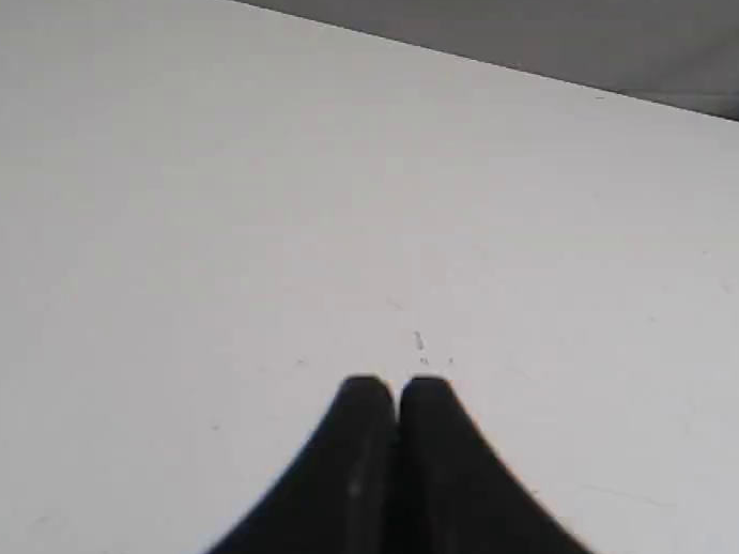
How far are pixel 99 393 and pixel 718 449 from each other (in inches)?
9.93

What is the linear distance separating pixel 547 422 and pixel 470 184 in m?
0.182

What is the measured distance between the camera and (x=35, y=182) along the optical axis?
1.518 ft

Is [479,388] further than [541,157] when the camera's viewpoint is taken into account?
No

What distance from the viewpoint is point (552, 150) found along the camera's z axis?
60.1cm

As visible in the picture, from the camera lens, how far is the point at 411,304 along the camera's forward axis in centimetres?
44.9

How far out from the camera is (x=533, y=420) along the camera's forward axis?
403 mm

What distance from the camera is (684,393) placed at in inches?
17.27

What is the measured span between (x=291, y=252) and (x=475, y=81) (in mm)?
258

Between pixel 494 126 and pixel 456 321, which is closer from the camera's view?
pixel 456 321

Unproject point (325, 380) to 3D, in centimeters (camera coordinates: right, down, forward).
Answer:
(-1.8, 4.2, 39.8)

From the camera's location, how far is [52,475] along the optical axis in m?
0.335

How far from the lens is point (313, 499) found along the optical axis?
8.6cm

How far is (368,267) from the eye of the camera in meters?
0.463

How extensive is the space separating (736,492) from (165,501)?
22.4cm

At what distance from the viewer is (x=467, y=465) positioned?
3.65 inches

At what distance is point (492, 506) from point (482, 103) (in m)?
0.572

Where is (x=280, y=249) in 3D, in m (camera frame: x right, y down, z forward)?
(-0.042, -0.013, 0.461)

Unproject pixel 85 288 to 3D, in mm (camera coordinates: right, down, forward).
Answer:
(-119, 4, 411)

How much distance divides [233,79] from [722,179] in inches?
12.50

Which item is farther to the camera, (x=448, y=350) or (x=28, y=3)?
(x=28, y=3)
